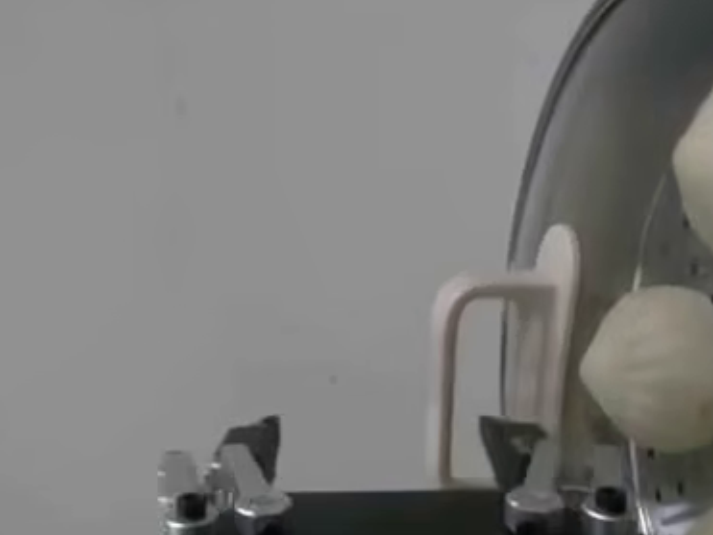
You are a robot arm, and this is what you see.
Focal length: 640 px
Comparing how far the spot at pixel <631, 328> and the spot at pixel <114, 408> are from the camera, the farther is the spot at pixel <114, 408>.
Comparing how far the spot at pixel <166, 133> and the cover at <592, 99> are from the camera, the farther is the spot at pixel <166, 133>.
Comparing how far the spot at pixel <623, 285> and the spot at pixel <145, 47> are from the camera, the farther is the spot at pixel <145, 47>.
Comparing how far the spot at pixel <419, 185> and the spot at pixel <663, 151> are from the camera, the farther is the spot at pixel <419, 185>.
